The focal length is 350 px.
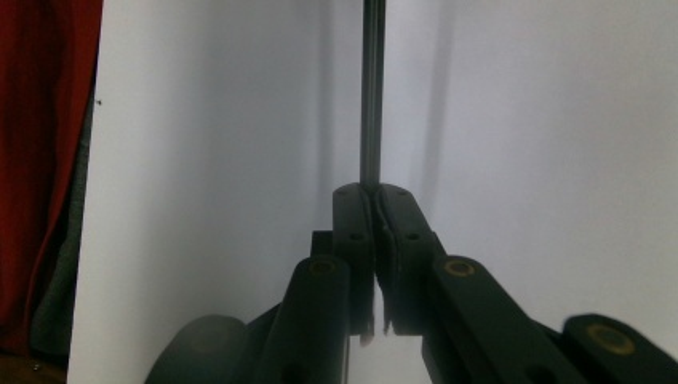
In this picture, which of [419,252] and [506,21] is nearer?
[419,252]

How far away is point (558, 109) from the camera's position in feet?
0.49

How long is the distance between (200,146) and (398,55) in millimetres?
93

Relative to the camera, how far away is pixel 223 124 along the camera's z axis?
5.82 inches

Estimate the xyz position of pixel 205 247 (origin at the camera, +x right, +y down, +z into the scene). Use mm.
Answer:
(-58, 25, 152)

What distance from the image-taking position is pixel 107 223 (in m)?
0.15

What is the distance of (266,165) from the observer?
15.0cm

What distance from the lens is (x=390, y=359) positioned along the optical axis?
0.16 metres

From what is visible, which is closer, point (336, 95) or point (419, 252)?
point (419, 252)

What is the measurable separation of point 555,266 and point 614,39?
0.10m

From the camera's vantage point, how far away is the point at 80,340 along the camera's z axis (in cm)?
15.5

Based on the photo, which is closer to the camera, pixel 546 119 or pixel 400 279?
pixel 400 279

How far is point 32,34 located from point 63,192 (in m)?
0.08

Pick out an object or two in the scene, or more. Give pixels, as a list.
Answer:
- rod (371,96)

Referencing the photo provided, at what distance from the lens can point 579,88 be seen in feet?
0.49

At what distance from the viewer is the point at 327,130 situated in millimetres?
149

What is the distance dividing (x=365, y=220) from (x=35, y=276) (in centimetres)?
22.5

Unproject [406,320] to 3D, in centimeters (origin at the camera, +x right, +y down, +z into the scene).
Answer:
(1.5, 2.9, 7.8)
